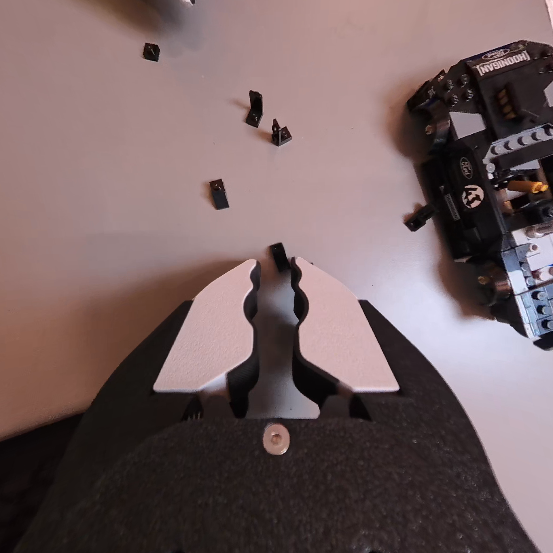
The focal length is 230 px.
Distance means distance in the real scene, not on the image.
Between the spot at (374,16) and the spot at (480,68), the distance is 80mm.
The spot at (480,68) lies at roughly 121mm from the camera.
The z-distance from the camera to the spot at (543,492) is 149mm.
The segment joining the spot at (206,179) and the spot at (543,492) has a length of 295mm.
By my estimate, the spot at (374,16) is 151mm from the camera.
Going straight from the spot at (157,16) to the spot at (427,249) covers 230mm.
